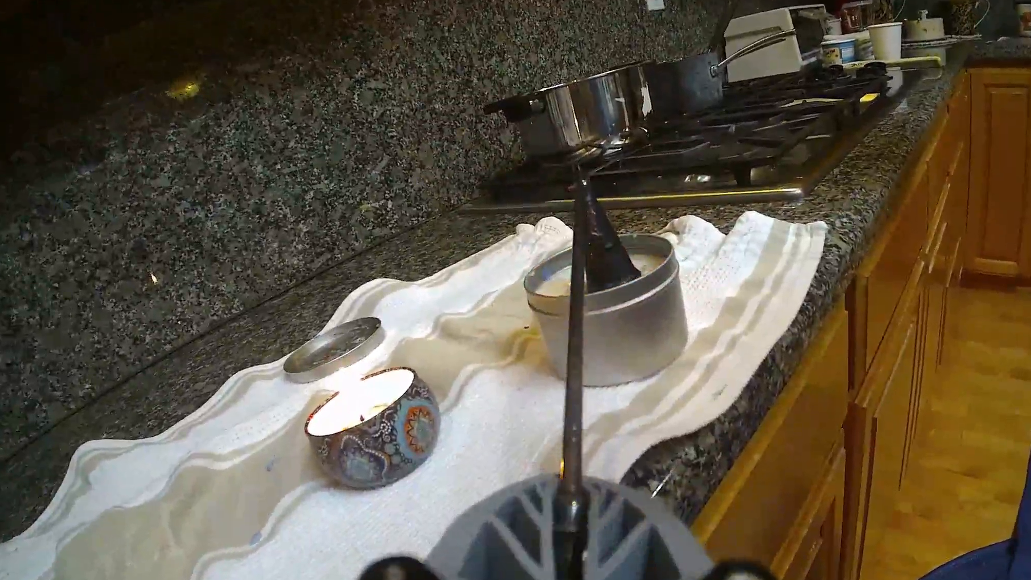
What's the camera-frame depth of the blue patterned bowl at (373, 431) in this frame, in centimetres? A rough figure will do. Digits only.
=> 21
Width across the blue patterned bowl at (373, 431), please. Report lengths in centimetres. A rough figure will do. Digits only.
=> 6
